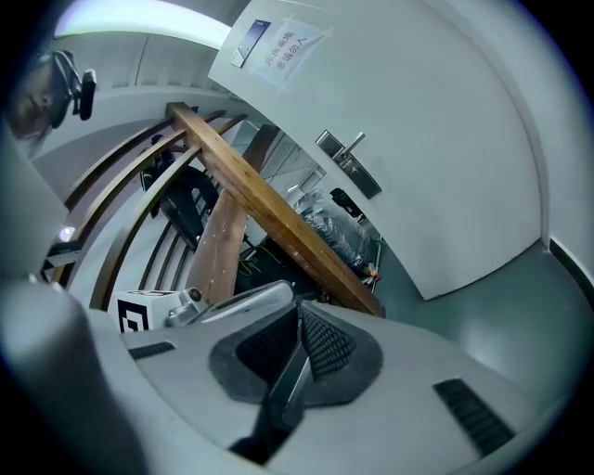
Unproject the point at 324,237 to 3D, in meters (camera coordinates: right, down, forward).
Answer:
(0.245, 0.008, 1.299)

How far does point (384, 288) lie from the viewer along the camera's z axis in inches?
43.11

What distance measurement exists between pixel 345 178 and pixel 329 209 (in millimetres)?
787

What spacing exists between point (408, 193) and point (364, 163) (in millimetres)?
222

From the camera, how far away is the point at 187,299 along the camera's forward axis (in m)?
0.126

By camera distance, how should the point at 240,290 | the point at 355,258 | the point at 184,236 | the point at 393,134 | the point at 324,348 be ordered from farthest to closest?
the point at 184,236 > the point at 355,258 > the point at 240,290 > the point at 393,134 > the point at 324,348

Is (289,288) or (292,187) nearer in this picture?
(289,288)

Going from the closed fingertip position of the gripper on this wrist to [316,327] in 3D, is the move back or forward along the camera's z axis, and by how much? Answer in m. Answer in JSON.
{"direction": "back", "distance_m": 0.022}

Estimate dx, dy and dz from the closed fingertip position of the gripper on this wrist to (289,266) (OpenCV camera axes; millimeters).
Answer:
(-80, 237, 1204)

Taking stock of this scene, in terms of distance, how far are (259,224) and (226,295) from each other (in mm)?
425

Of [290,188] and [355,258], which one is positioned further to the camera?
[290,188]

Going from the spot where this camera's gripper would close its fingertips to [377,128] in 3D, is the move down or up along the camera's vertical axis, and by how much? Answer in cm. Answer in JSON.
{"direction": "up", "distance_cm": 45.3}

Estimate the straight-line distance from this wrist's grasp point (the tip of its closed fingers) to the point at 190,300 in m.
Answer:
0.117

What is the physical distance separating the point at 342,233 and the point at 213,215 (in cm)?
107.8

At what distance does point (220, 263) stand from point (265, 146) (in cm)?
142.4

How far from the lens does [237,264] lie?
23.99 inches

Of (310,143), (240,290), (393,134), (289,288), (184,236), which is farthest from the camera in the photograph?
(184,236)

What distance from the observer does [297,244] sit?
0.750 m

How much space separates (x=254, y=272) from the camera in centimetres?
109.0

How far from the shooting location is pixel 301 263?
817 millimetres

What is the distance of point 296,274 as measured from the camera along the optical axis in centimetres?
134.4

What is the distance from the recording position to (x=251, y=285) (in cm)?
104.8

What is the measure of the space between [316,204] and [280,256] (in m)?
0.589

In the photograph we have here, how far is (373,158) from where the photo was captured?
47.0 centimetres

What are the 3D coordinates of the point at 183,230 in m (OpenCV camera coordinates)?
(-1.514, -0.075, 1.545)

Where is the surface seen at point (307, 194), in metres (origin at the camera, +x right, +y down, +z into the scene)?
(0.092, -0.411, 1.338)
